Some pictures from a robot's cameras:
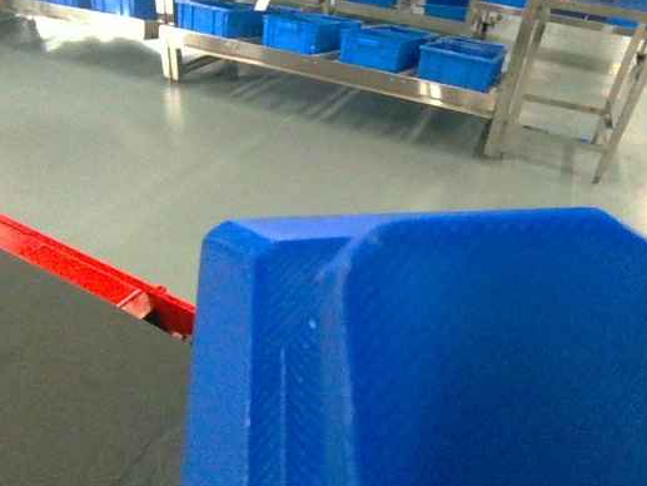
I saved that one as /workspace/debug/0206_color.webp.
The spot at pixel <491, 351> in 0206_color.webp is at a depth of 7.2 cm.
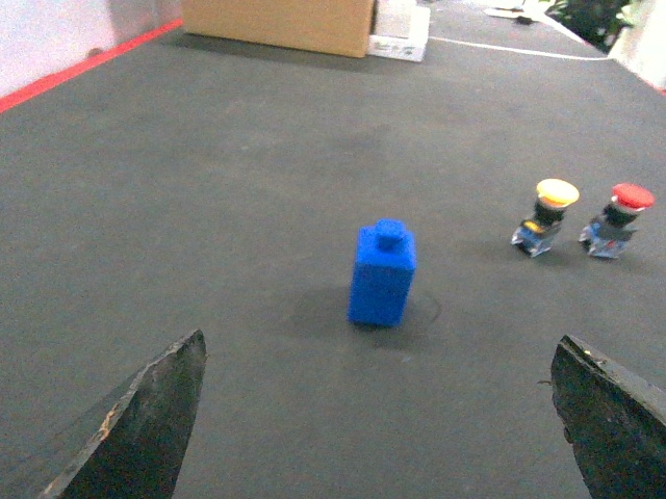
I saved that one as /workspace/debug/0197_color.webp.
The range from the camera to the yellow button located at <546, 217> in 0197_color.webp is 43.7 cm.
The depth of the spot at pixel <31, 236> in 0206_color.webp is 53.1 cm.
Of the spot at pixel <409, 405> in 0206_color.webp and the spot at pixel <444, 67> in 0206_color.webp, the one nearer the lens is the spot at pixel <409, 405> in 0206_color.webp.
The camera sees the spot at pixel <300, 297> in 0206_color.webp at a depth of 7.7 cm.
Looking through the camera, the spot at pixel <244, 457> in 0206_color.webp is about 7.0 cm away.
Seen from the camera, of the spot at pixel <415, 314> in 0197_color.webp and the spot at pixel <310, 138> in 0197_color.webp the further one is the spot at pixel <310, 138> in 0197_color.webp.
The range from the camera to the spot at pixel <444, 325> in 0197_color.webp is 37.5 cm.
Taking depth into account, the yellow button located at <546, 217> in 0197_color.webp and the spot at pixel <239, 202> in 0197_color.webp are 34.1 cm apart.
